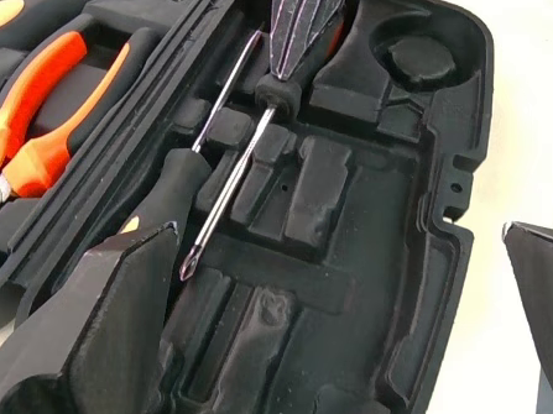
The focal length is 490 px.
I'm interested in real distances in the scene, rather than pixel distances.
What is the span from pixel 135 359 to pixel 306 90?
0.589 feet

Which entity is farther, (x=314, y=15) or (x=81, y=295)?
(x=314, y=15)

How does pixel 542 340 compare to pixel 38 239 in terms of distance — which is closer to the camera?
pixel 542 340

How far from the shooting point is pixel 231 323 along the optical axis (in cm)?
18.1

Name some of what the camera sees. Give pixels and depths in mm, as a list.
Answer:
- screwdriver (238, 173): 207 mm

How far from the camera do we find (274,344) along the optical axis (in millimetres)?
168

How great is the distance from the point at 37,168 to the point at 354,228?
131mm

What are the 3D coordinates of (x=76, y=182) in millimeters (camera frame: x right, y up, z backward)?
(-77, 10, -194)

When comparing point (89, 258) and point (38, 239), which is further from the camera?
point (38, 239)

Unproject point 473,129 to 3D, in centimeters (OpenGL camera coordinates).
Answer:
(9.0, 3.5, -21.8)

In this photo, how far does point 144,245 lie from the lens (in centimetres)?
8.5

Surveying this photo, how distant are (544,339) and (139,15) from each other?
9.41 inches

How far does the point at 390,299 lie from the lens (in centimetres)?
19.2

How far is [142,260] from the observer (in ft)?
0.273

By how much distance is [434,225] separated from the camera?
0.183m

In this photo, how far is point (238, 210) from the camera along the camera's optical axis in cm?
20.0

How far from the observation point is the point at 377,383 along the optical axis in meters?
0.168
